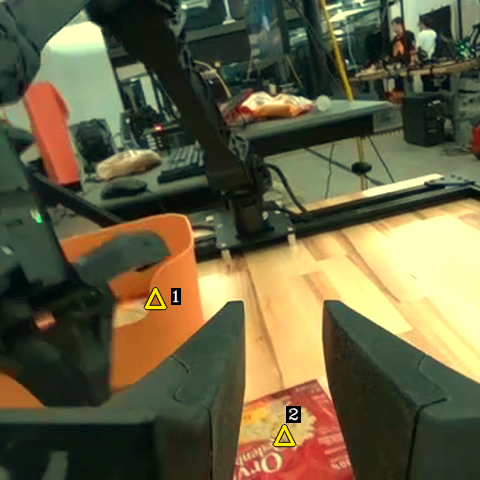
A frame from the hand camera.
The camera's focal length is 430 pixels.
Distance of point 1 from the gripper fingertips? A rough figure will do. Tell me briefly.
That's about 29 cm.

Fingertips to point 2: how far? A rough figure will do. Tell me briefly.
Point 2 is 25 cm away.

